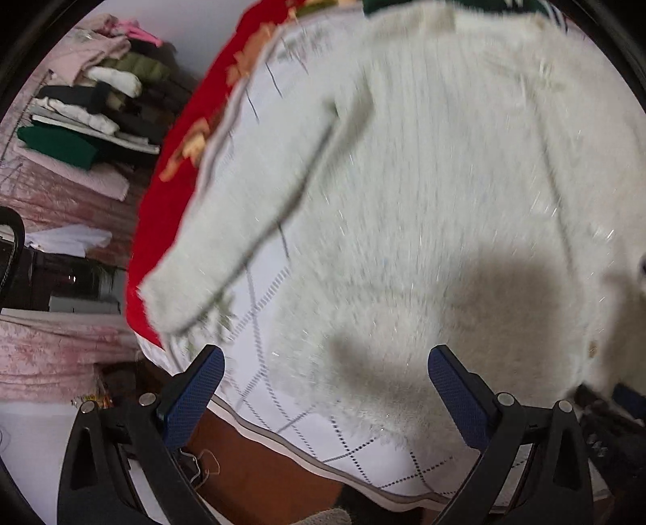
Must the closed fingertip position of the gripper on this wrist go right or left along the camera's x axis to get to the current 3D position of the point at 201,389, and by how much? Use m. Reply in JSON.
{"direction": "left", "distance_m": 0.050}

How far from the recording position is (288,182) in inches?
9.32

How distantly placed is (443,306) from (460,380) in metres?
0.078

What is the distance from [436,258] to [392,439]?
137mm

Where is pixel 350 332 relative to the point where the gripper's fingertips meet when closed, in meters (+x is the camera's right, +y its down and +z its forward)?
(0.019, 0.009, 0.051)

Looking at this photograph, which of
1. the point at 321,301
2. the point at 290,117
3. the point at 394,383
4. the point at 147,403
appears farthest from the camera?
the point at 290,117

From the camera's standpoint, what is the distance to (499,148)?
141 millimetres

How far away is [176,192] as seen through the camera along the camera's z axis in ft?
1.237

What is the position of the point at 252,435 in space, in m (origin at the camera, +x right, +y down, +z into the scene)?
(-0.080, 0.180, 0.227)

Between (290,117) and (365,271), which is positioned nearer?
(365,271)

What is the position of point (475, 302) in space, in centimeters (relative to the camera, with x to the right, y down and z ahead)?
(9.9, 1.9, 14.0)

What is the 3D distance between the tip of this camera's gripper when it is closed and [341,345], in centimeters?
5.7

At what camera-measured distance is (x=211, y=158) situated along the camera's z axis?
0.334m

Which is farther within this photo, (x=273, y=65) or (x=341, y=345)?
(x=273, y=65)

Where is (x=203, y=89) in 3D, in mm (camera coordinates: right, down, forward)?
(-306, -469, 441)

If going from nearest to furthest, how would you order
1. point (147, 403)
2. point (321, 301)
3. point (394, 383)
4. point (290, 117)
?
1. point (147, 403)
2. point (394, 383)
3. point (321, 301)
4. point (290, 117)

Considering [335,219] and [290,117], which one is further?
[290,117]

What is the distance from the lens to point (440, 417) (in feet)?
0.443

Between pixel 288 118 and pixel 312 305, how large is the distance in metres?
0.224

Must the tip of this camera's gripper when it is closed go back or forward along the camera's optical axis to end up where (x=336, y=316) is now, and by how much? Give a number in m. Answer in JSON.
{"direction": "forward", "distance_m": 0.059}

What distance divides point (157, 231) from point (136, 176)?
1.439m

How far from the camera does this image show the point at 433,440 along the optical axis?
134mm

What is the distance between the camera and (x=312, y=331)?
0.196 meters

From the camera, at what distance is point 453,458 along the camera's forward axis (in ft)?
0.406

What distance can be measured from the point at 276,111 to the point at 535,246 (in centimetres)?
32.0

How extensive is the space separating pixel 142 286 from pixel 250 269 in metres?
0.246

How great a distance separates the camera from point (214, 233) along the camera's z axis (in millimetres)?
283
